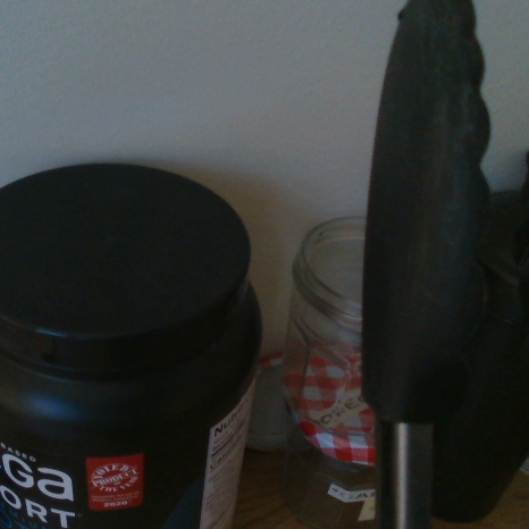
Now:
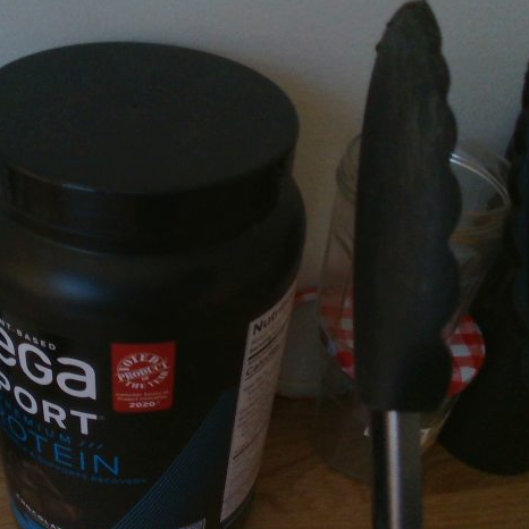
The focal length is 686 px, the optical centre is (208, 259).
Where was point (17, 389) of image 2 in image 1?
[2, 488]
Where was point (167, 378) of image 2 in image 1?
[137, 481]
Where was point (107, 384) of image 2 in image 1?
[83, 489]
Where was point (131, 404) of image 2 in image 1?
[105, 504]
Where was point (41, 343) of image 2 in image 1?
[22, 455]
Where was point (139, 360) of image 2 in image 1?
[111, 469]
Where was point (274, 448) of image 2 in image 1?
[246, 502]
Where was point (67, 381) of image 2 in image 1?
[47, 486]
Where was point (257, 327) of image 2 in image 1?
[217, 430]
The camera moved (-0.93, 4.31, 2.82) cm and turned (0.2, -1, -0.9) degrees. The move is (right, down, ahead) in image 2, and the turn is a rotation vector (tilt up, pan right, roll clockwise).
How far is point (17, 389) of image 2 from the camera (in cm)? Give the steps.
Same point in image 1: (2, 488)
Lens distortion: small
With the camera's turn undone = (2, 488) rotated by (-0.2, 1, 0.9) degrees = (11, 486)
Shift in y = 486 - 389 = 97 px
Pixels from centre = 486 - 259 = 227 px
Depth = (focal length * move down - pixels from centre * move ahead) / shift = (686 * 4.31 - 227 * 2.82) / 97 = (2956.66 - 640.14) / 97 = 2316.52 / 97 = 23.9 cm
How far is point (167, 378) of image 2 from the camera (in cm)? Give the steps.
Same point in image 1: (137, 481)
Lens distortion: small
With the camera's turn undone = (137, 481) rotated by (-0.2, 1, 0.9) degrees = (146, 482)
Shift in y = 482 - 378 = 104 px
Pixels from centre = 482 - 259 = 223 px
Depth = (focal length * move down - pixels from centre * move ahead) / shift = (686 * 4.31 - 223 * 2.82) / 104 = (2956.66 - 628.86) / 104 = 2327.8 / 104 = 22.4 cm
